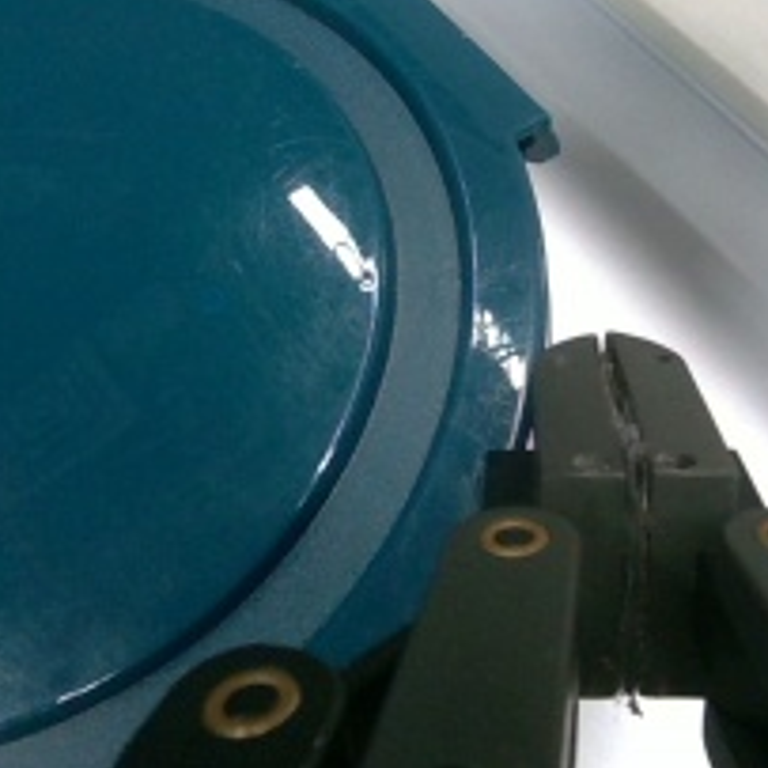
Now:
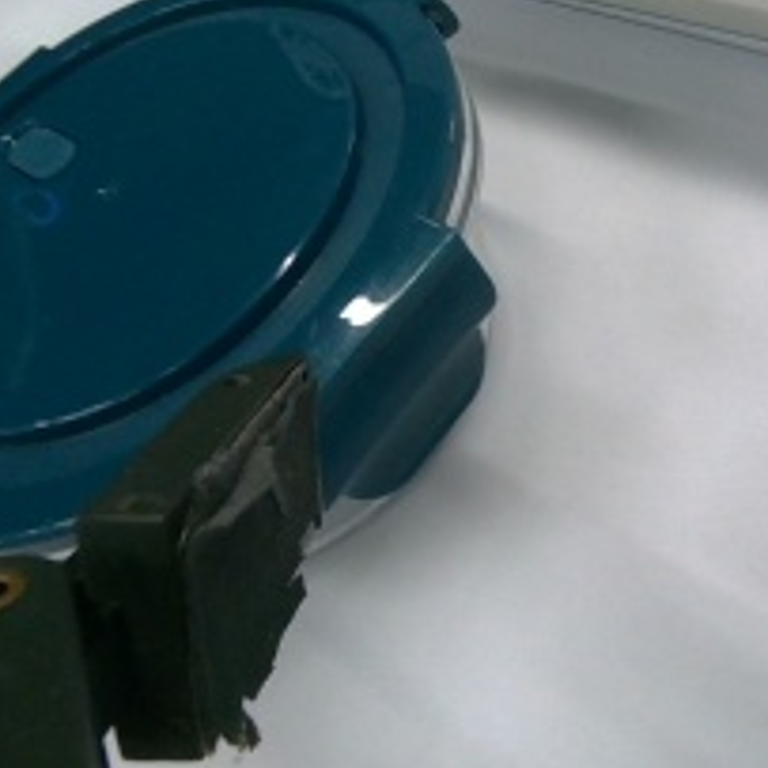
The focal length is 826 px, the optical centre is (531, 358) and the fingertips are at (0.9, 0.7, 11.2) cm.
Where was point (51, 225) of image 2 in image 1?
out of view
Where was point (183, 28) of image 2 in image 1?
out of view
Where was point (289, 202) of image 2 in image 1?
[261, 431]
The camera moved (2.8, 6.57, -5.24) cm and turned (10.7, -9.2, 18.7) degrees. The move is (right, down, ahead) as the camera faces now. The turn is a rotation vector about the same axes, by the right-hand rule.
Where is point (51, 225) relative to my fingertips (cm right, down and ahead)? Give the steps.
In image 1: out of view, so can't triangulate
Depth by eye ~ 16.6 cm
Right of the camera ~ -9.8 cm
Down from the camera ~ -2.7 cm
Offset = (right, down, depth) - fingertips = (-9.8, -2.7, 16.6) - (0.9, 0.7, 11.2) = (-10.7, -3.4, 5.4) cm
Would the fingertips close on that exact spot? no
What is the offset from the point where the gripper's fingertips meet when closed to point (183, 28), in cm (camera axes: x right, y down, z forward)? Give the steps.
In image 1: out of view, so can't triangulate
Depth by eye ~ 19.1 cm
Right of the camera = (x - centre x) * depth / focal length = (183 - 531) * 19.1 / 826 = -8.0 cm
Down from the camera = (y - centre y) * depth / focal length = (28 - 358) * 19.1 / 826 = -7.6 cm
Offset = (right, down, depth) - fingertips = (-8.0, -7.6, 19.1) - (0.9, 0.7, 11.2) = (-8.9, -8.3, 7.9) cm
Would the fingertips close on that exact spot? no
